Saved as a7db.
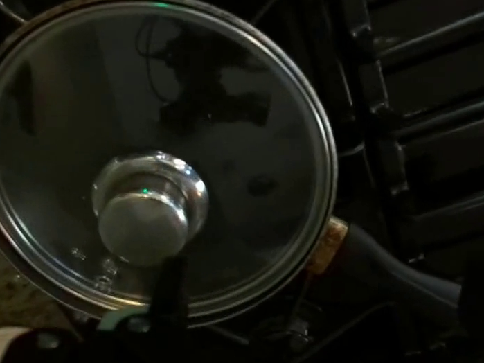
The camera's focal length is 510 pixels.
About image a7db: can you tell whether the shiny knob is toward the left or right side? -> Left
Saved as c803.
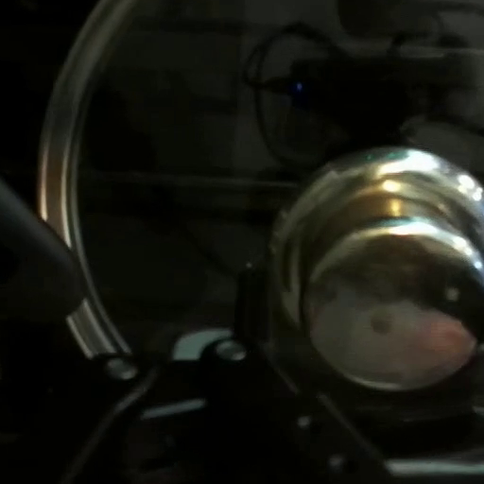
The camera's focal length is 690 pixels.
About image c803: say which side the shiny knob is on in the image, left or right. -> Right
